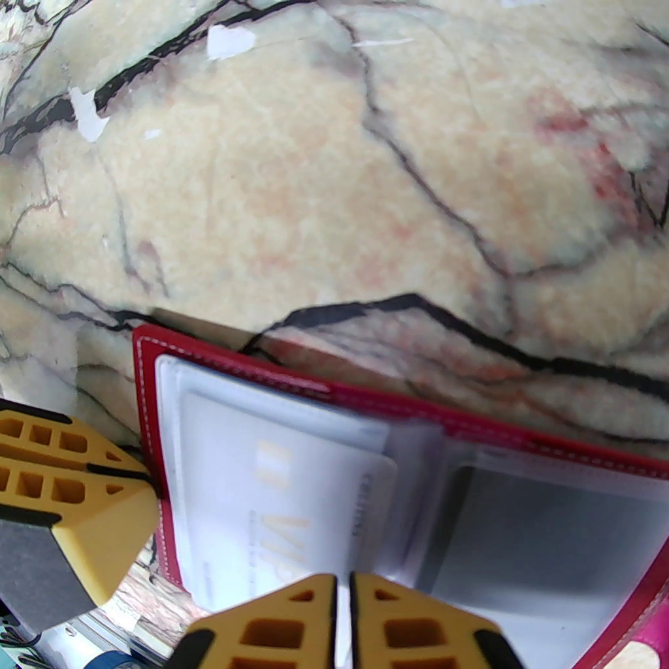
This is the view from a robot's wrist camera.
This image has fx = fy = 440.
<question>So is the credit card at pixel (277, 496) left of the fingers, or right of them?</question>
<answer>Left</answer>
